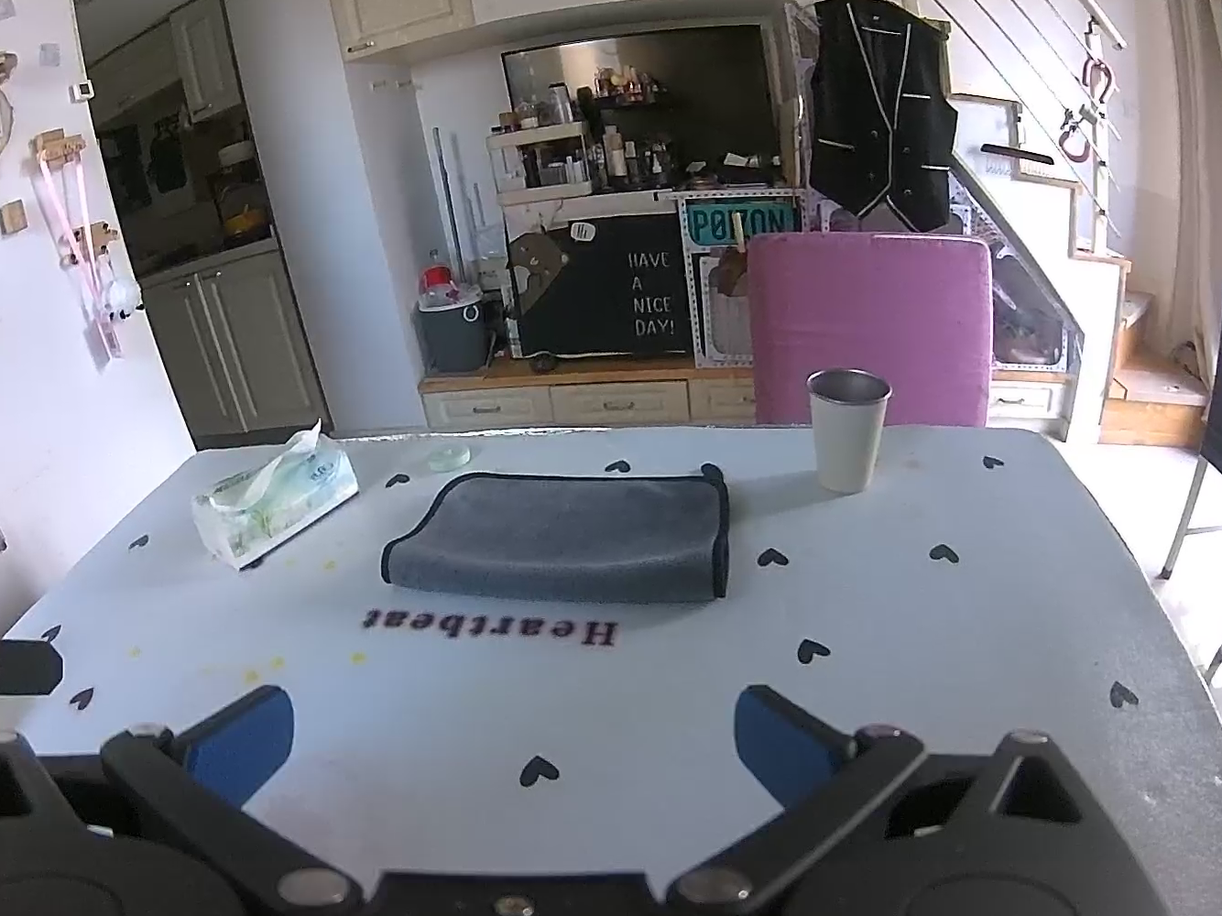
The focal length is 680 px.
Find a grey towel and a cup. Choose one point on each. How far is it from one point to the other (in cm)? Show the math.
Grey towel: at (496, 533), depth ≈ 63.7 cm
Cup: at (843, 459), depth ≈ 59.2 cm
Offset across the image ≈ 33.4 cm
Depth offset = 63.7 − 59.2 = 4.5 cm
Total distance = √(offset across the image² + depth offset²) = √(33.4² + 4.5²) = 33.7 cm
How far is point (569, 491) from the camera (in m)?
0.69
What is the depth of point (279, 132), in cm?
204.5
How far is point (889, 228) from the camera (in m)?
1.70
